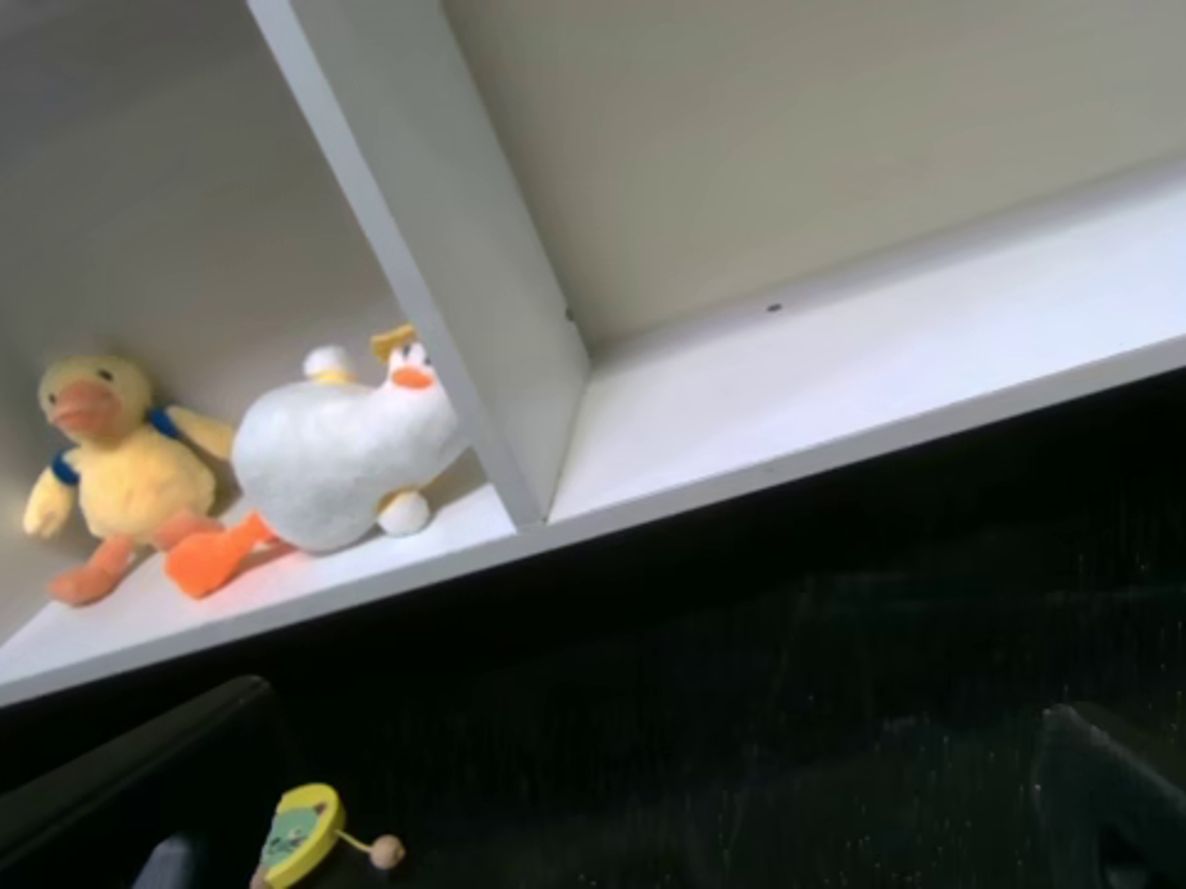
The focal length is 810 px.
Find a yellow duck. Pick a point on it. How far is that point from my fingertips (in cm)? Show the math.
Where the fingertips would meet: at (672, 701), depth ≈ 9.9 cm
Yellow duck: at (139, 477), depth ≈ 42.5 cm
Ahead = object depth - fingertip depth = 42.5 - 9.9 = 32.6 cm
Right of the fingertips ≈ -28.1 cm
Down from the fingertips ≈ -1.7 cm
Total distance = sqrt(ahead^2 + right^2 + down^2) = sqrt(32.6^2 + (-28.1)^2 + (-1.7)^2) = 43.1 cm
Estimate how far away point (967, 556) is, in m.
0.35
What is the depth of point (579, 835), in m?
0.30
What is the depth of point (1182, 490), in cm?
33.7
